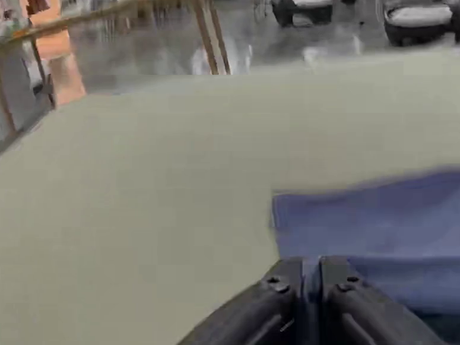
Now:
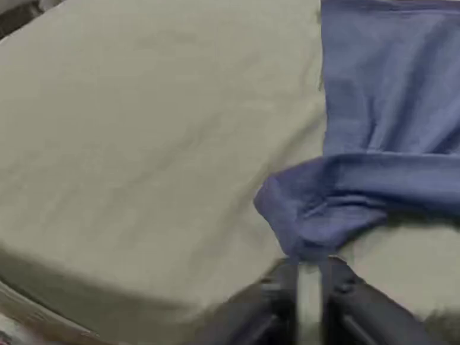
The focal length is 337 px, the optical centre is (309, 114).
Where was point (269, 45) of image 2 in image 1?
[221, 287]
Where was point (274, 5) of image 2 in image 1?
[220, 200]
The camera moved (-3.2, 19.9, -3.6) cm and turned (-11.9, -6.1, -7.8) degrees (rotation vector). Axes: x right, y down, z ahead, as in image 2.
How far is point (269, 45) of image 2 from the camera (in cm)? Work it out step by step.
Same point in image 1: (221, 287)
Lens distortion: too large to triangulate
Depth by eye ≈ 42.7 cm
